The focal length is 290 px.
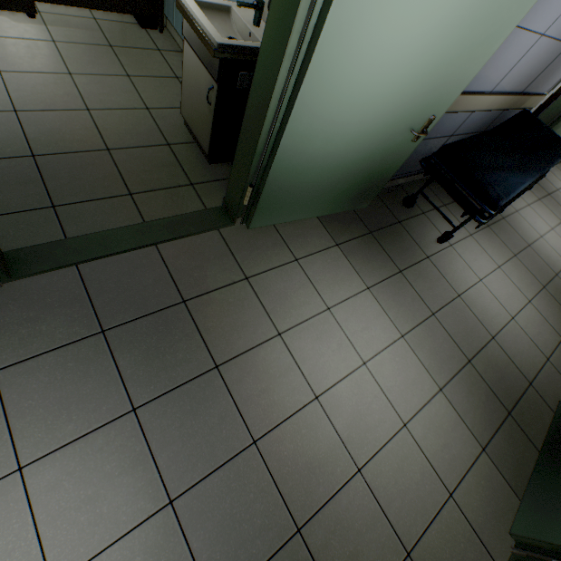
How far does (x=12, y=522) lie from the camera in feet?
4.13

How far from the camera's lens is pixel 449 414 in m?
2.25

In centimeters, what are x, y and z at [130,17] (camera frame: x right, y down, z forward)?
(-178, -310, 348)

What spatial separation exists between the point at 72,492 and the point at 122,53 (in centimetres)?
389

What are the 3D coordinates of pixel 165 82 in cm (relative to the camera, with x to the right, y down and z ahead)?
(-121, -208, 310)

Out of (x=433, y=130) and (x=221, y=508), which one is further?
(x=433, y=130)

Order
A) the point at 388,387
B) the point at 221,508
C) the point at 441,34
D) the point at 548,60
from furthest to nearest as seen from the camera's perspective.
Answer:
the point at 548,60, the point at 388,387, the point at 441,34, the point at 221,508

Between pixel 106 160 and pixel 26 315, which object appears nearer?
pixel 26 315

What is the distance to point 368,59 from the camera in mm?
1538

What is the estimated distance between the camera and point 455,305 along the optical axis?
2.89 meters

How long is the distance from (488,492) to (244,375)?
194 cm

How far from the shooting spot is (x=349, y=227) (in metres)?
2.94

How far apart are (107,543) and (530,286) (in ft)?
15.0

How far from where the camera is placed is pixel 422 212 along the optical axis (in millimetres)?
3521

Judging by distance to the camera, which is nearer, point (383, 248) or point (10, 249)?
point (10, 249)

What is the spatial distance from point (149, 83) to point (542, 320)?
4968 millimetres

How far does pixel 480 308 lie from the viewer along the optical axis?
9.84ft

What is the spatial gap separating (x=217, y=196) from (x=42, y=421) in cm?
194

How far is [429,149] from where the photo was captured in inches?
130

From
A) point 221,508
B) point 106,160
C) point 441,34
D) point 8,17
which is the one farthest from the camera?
point 8,17

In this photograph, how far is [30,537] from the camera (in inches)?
49.3

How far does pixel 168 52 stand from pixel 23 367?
3612 millimetres

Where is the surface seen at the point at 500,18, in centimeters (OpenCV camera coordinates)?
(129, -153, 170)
